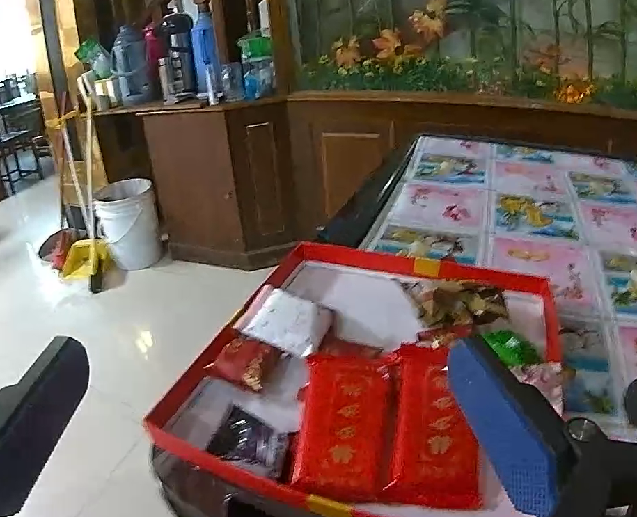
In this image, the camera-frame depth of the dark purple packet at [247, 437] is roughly 0.25 metres.
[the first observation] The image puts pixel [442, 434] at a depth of 0.24 metres.
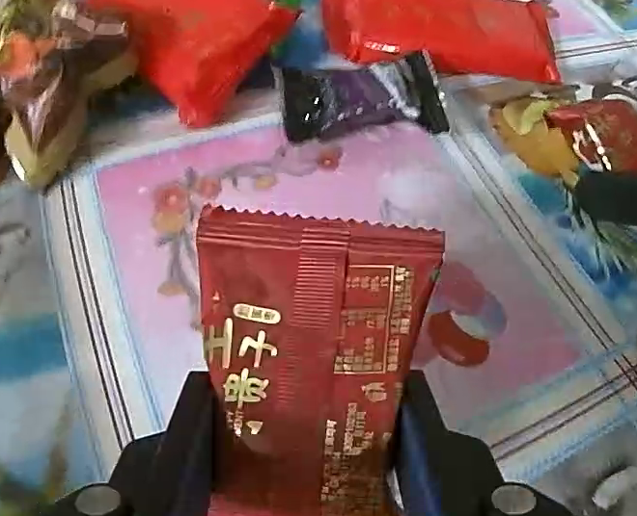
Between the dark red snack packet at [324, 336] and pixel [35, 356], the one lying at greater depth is pixel [35, 356].
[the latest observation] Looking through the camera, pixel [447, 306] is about 0.18 metres away.
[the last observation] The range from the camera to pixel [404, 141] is 0.22 metres.
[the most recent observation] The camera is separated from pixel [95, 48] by 0.19 metres.
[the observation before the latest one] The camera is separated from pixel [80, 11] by 1.56 metres.
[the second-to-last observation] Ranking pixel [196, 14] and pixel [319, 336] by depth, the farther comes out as pixel [196, 14].
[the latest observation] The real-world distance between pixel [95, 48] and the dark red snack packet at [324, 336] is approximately 0.14 metres.
